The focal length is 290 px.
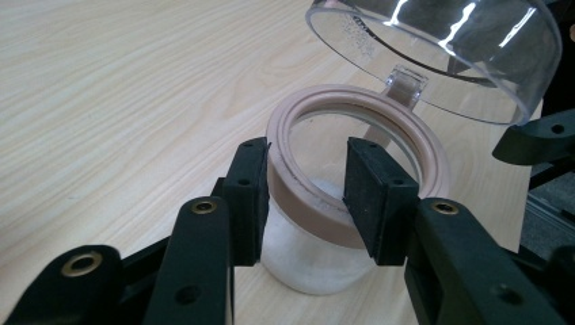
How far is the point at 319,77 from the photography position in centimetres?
30.4

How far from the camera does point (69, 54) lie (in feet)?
0.87

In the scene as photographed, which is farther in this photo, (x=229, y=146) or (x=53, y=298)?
(x=229, y=146)

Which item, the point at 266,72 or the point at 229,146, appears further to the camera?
the point at 266,72

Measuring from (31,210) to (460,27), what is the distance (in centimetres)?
23.7

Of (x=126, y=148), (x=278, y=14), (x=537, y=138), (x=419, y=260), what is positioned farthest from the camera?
(x=278, y=14)

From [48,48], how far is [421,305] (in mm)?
349

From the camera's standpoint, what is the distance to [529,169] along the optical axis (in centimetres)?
27.1

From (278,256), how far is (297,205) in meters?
0.07

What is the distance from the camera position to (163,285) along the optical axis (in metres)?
0.05

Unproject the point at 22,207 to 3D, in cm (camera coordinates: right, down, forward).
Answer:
(-16.0, 2.8, 17.6)

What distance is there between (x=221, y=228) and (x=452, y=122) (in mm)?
298

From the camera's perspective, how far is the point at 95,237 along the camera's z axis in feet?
0.57

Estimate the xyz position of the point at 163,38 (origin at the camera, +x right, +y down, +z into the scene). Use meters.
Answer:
(-0.128, -0.129, 0.304)

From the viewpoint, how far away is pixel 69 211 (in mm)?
179

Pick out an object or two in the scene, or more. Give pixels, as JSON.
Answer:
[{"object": "small clear glass jar", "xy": [319, 257]}]

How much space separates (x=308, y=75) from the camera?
0.30 m

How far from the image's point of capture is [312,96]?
0.13 m
